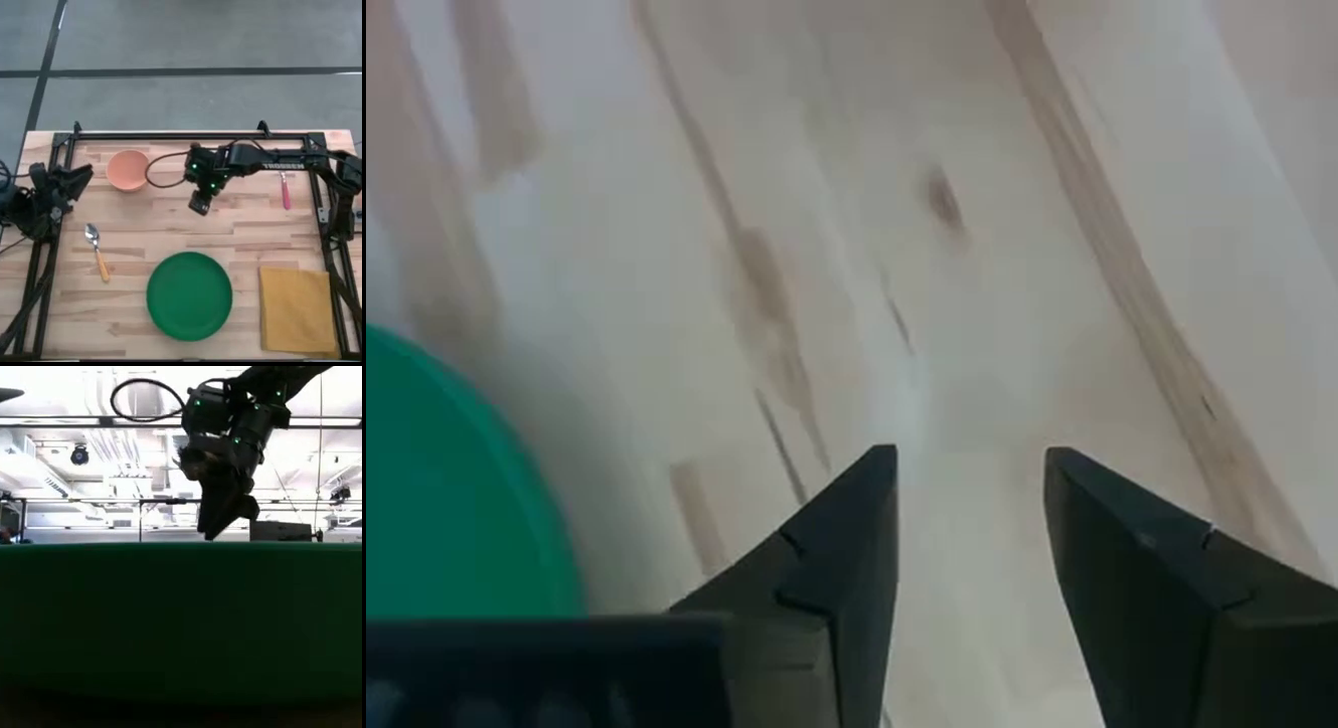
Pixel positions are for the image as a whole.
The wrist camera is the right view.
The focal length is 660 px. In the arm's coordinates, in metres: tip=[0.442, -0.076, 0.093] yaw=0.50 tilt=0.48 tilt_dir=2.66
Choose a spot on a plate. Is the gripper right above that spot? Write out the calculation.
Plate: pixel (402, 486)
Spot straight below the gripper: (1049, 435)
Offset right in the picture ≈ -0.250 m
Offset up in the picture ≈ -0.026 m
Picture right, in the arm's axes = (cos(yaw), sin(yaw)) = (cos(0.50), sin(0.50)) = (0.878, 0.479)
Picture up, in the arm's axes = (-sin(yaw), cos(yaw)) = (-0.479, 0.878)
Move = offset right * picture right + offset up * picture up = -0.250 * (0.878, 0.479) + (-0.026) * (-0.479, 0.878) = (-0.207, -0.143) m
New position = tip + move = (0.442, -0.076) + (-0.207, -0.143) = (0.235, -0.219) m
Length of the move = sqrt((-0.207)^2 + (-0.143)^2) = 0.252 m
Lined up (within 0.02 m)? 0.252 >= 0.02, so no
